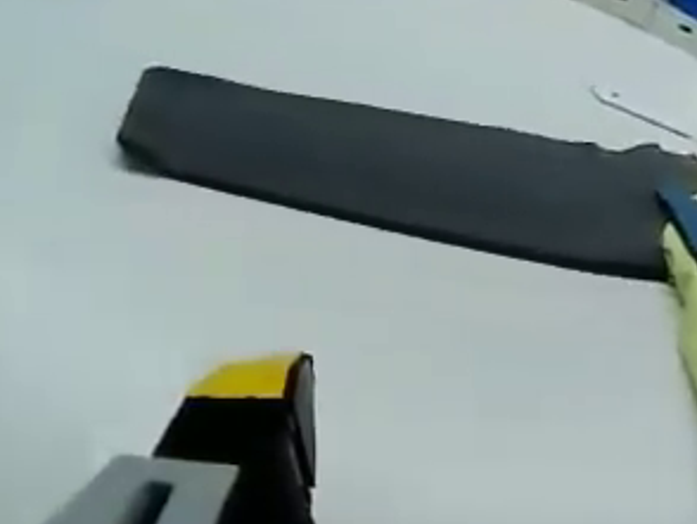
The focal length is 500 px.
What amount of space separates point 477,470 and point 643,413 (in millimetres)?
84

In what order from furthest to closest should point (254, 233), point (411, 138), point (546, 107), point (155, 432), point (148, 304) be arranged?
point (546, 107) > point (411, 138) > point (254, 233) > point (148, 304) > point (155, 432)

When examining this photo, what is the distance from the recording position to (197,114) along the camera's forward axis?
263 mm

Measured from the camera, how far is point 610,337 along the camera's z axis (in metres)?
0.21

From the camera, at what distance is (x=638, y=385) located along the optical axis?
7.62 inches

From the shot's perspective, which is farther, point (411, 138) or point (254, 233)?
point (411, 138)

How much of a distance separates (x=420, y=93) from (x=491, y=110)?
2.37 inches

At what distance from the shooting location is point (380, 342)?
0.19 meters

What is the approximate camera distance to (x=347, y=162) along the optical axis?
0.878ft

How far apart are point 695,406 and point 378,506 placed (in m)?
0.15

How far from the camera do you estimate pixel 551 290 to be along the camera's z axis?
0.756ft

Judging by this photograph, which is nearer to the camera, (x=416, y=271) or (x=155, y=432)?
(x=155, y=432)

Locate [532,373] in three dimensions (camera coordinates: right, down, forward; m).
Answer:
(0.071, 0.047, 0.192)

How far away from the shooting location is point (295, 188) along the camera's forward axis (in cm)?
24.1

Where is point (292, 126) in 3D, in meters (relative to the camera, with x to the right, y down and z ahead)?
(-0.034, -0.074, 0.278)

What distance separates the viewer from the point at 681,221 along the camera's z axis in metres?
0.29

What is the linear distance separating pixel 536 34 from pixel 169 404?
0.61 m

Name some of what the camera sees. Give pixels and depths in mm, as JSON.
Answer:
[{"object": "grey template", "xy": [416, 174], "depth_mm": 274}]
